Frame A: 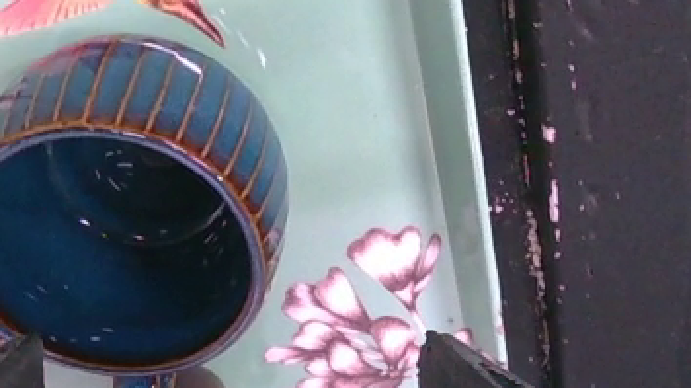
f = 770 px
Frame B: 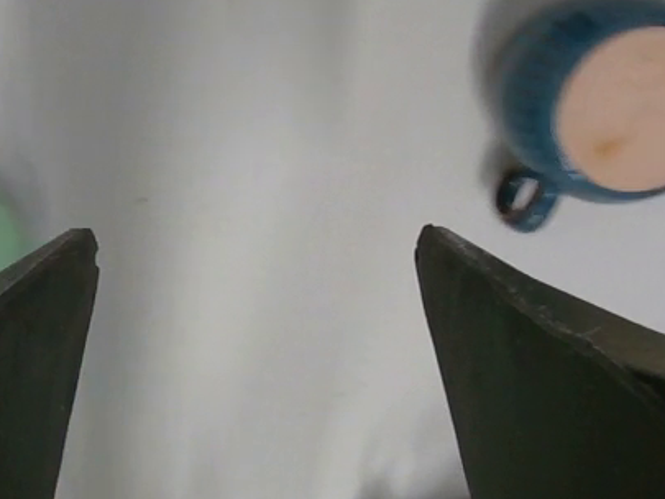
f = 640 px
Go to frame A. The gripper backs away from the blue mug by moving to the right.
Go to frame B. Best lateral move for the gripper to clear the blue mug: left.
